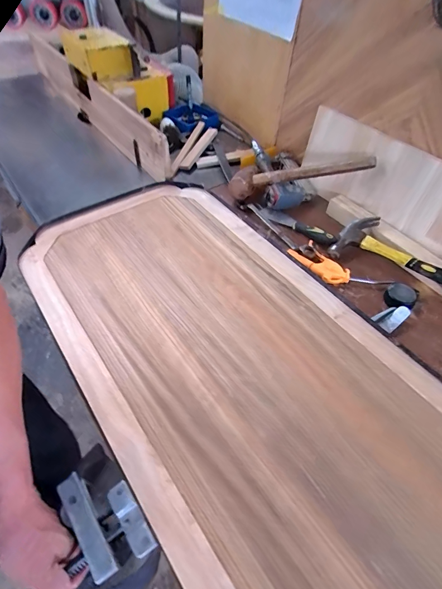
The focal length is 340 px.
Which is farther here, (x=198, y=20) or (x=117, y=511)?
(x=198, y=20)

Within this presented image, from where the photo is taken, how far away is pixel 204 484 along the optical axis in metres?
0.432

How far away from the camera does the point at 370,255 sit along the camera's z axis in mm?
740

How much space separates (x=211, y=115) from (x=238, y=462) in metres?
0.976

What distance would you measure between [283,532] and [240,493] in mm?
64

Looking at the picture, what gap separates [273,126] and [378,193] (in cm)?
33.3

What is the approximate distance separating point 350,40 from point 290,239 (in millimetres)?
380

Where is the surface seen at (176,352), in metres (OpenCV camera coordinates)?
(-0.072, 0.093, 0.552)

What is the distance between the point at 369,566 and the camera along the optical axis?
1.256ft

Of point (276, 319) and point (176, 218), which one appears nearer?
point (276, 319)

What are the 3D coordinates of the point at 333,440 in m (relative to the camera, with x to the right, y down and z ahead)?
(0.154, 0.200, 0.468)

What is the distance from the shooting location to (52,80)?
120.3cm

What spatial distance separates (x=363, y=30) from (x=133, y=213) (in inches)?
21.42

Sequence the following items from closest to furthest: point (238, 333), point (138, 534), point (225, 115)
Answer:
point (138, 534) < point (238, 333) < point (225, 115)

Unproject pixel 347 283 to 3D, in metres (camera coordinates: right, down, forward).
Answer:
(0.258, -0.023, 0.697)

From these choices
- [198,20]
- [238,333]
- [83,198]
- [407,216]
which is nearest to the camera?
[238,333]

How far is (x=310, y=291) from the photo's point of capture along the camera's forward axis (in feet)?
2.082

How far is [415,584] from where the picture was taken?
1.216 ft

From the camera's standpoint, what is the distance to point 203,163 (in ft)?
3.142

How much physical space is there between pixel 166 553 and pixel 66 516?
0.126 metres

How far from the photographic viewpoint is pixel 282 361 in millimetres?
545

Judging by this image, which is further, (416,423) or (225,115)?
(225,115)

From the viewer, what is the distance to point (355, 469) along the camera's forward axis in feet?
1.463
